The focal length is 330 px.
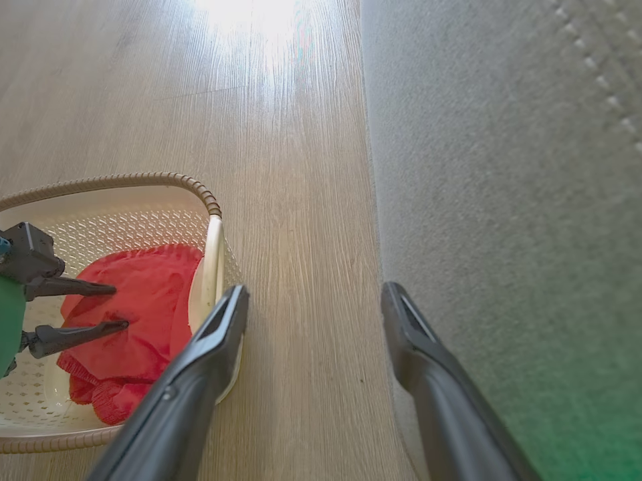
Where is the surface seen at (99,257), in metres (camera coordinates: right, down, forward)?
(-0.254, 0.020, 0.371)

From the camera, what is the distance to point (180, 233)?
34.5 centimetres

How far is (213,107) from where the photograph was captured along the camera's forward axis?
578 millimetres

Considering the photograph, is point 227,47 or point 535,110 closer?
point 535,110

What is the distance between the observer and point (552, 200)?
9.0 centimetres

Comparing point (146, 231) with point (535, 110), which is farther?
point (146, 231)

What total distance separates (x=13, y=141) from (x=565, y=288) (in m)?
0.865

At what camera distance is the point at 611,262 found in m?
0.074

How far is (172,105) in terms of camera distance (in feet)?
1.941

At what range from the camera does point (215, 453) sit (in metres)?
0.342

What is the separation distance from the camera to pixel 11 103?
663 mm

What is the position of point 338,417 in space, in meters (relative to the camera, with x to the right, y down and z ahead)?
(0.018, 0.185, 0.347)

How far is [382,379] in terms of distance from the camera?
361 mm

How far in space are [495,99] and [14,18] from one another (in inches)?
50.51

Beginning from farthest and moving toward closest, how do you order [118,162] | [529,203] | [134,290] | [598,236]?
[118,162], [134,290], [529,203], [598,236]

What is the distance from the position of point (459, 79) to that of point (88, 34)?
0.953 m

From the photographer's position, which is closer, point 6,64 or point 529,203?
point 529,203

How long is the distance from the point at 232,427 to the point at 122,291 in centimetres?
18.6

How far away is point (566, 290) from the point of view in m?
0.086

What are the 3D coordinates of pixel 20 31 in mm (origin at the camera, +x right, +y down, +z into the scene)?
(-781, -546, 800)

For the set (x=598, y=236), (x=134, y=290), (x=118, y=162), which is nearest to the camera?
(x=598, y=236)

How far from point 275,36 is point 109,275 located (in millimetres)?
556

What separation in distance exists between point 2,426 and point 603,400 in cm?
47.0
